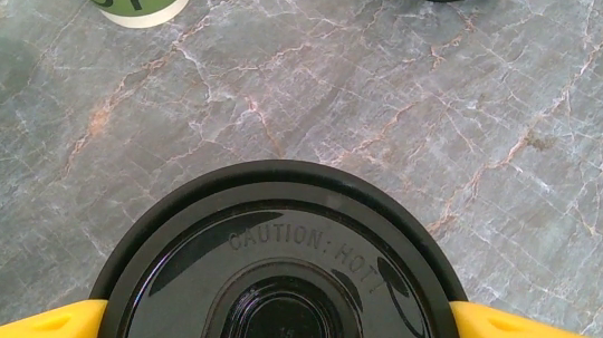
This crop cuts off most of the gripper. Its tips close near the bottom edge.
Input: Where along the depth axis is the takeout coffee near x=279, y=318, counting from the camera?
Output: Looks like 3 in.
